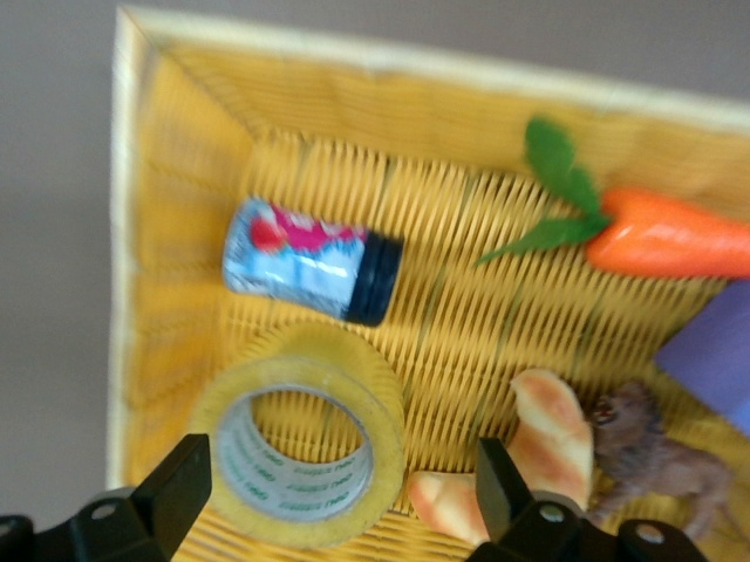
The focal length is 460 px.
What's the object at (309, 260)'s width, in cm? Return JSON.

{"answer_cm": 4.0}

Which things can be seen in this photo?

A yellow woven basket holds a roll of tape, a small container with a dark lid, a toy carrot, a bread-like item, a brown toy animal and a purple object, with black gripper fingers at the bottom edge.

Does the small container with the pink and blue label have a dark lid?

Yes, it does.

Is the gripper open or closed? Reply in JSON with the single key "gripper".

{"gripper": "open"}

